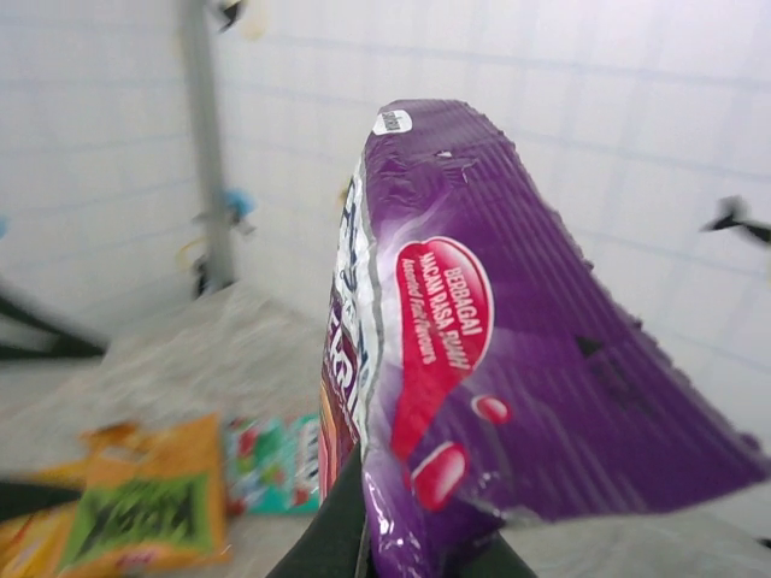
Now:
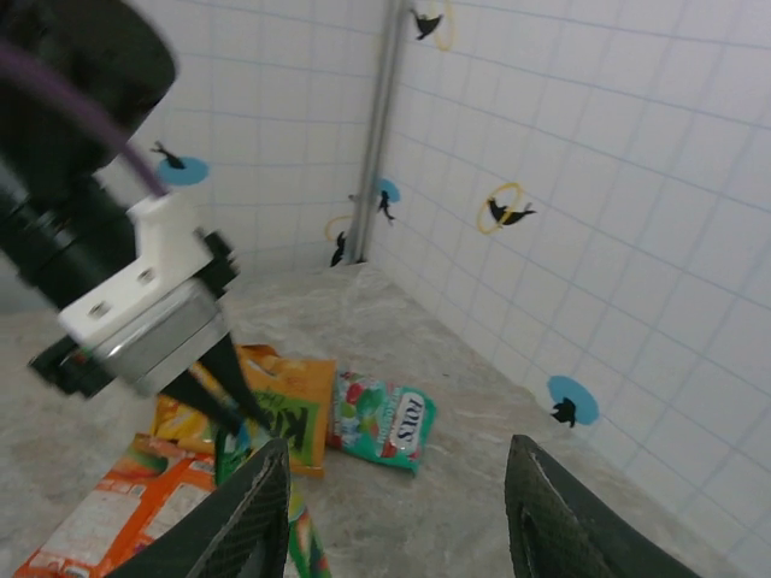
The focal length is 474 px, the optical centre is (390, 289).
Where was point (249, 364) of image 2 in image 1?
[104, 456]
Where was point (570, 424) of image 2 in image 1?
hidden
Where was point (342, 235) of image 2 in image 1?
[199, 261]
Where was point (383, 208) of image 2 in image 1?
[235, 223]
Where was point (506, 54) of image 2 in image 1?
[321, 31]
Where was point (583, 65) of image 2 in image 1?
[402, 30]
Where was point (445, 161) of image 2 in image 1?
[288, 158]
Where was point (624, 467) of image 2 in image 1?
hidden
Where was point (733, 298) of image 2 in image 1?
[598, 239]
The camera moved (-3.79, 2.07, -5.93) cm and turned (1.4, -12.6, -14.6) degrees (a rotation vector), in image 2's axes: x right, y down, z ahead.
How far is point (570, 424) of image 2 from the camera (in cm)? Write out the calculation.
Same point in image 1: hidden, so can't triangulate
Estimated depth ≈ 71.5 cm
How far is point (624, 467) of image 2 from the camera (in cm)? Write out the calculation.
Same point in image 1: hidden, so can't triangulate
Estimated depth ≈ 65.2 cm
